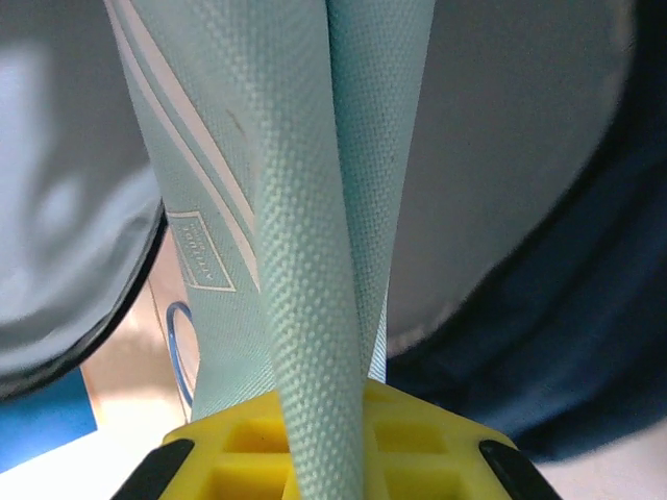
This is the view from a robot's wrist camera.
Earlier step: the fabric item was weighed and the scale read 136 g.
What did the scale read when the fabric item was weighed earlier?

It read 136 g.

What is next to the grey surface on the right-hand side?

Dark navy material is next to the grey surface on the right.

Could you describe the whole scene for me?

A pale mint-green woven fabric item with light stripes and a small printed label hangs in the middle, in front of a yellow gripper with dark tips. Grey and dark navy surfaces that look like fabric sit on either side. Below on the left there is a pale tan surface with a blue loop and a bright blue patch.

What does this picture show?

It is a close-up of folded mint-green woven fabric with pale stripes at a yellow gripper, with grey and navy material around it.

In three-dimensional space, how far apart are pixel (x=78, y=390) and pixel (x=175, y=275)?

27.6 cm

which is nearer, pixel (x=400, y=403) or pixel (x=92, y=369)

pixel (x=400, y=403)

